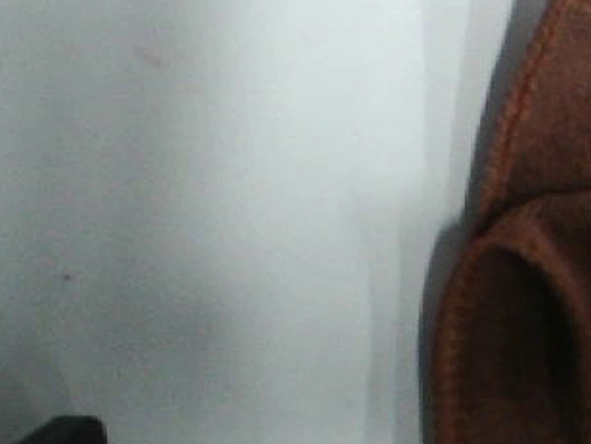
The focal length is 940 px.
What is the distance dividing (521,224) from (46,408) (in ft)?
0.246

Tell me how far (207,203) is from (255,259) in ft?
0.035

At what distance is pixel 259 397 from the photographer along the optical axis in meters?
0.140

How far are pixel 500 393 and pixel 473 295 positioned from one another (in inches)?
0.68

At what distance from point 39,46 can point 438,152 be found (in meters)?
0.061

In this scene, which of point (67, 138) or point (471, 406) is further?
point (471, 406)

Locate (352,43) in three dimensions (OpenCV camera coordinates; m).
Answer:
(0.009, -0.027, 0.144)

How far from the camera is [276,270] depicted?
14.0 centimetres

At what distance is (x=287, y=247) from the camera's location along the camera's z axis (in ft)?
0.462

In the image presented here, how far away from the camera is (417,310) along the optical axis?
149mm

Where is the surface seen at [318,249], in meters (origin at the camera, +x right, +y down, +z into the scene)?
(0.003, 0.004, 0.143)

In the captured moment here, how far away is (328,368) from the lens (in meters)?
0.144

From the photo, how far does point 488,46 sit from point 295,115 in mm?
36

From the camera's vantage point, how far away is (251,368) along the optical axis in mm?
139

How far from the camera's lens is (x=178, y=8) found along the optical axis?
0.134 meters

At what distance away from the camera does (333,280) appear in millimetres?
144

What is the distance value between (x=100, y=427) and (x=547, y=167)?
8.2 cm

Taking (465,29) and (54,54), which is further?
(465,29)

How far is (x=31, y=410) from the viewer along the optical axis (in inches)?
5.04

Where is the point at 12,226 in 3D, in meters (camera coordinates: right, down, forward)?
(-0.036, 0.001, 0.126)

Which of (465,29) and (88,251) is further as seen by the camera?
(465,29)
